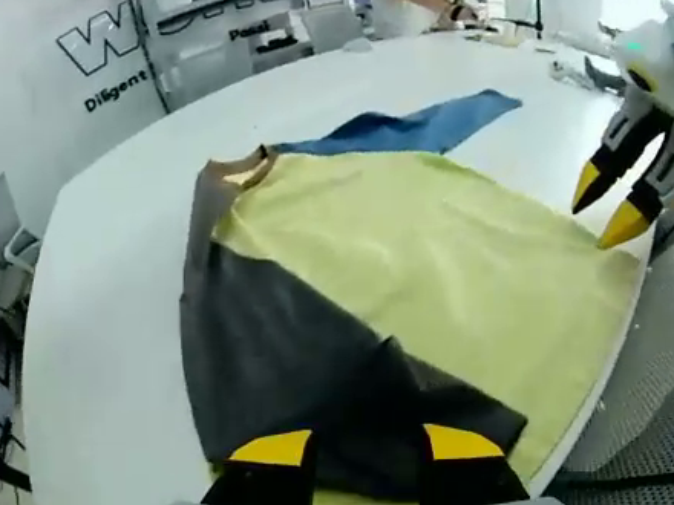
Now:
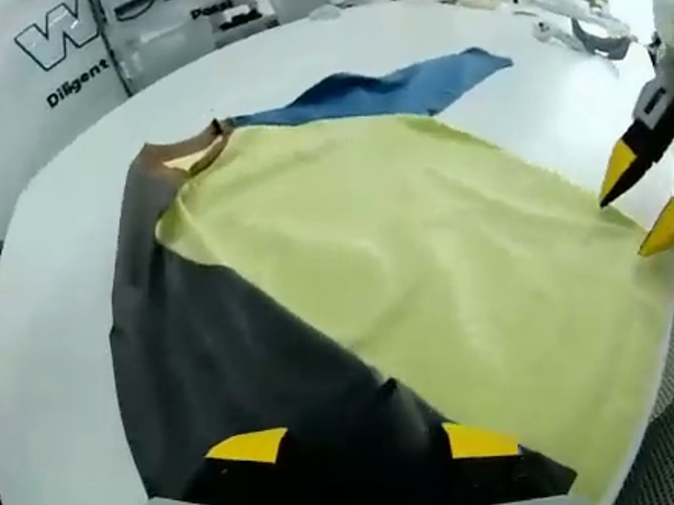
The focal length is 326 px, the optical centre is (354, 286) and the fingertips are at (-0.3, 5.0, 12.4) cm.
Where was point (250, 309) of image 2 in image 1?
[292, 290]
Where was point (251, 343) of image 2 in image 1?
[292, 312]
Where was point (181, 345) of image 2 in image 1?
[234, 313]
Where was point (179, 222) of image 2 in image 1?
[232, 226]
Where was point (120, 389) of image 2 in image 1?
[183, 340]
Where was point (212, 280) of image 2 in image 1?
[261, 270]
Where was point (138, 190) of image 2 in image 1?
[205, 196]
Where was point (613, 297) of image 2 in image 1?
[576, 296]
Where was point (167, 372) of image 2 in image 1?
[223, 330]
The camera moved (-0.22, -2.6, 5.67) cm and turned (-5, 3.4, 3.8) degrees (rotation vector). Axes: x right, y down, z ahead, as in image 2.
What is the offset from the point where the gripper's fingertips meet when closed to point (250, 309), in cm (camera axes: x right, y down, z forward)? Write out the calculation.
Same point in image 1: (292, 290)
Lens distortion: small
Corrected for the turn = (292, 290) rotated by (5, -3.4, -3.8) degrees = (271, 266)
Shift in y = 266 − 309 = -43 px
Pixels from centre = 266 − 286 = -20 px
Depth = (focal length × move down − pixels from centre × move ahead) / shift = (326 × (-2.6) − (-20) × 5.67) / (-43) = (-847.6 − (-113.4)) / (-43) = -734.2 / (-43) = 17.1 cm
Right of the camera ≈ -5.7 cm
Down from the camera ≈ 1.3 cm
From the fingertips = (right, down, depth) − fingertips = (-5.7, 1.3, 17.1) − (-0.3, 5.0, 12.4) = (-5.4, -3.7, 4.7) cm
Would the fingertips close on that exact spot? no
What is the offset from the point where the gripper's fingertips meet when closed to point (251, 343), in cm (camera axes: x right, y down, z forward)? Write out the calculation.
Same point in image 1: (292, 312)
Lens distortion: small
Corrected for the turn = (292, 312) rotated by (5, -3.4, -3.8) degrees = (273, 288)
Shift in y = 288 − 343 = -55 px
Pixels from centre = 288 − 286 = 2 px
Depth = (focal length × move down − pixels from centre × move ahead) / shift = (326 × (-2.6) − 2 × 5.67) / (-55) = (-847.6 − 11.34) / (-55) = -858.94 / (-55) = 15.6 cm
Right of the camera ≈ -5.1 cm
Down from the camera ≈ 2.8 cm
From the fingertips = (right, down, depth) − fingertips = (-5.1, 2.8, 15.6) − (-0.3, 5.0, 12.4) = (-4.8, -2.2, 3.2) cm
Would the fingertips close on that exact spot? no
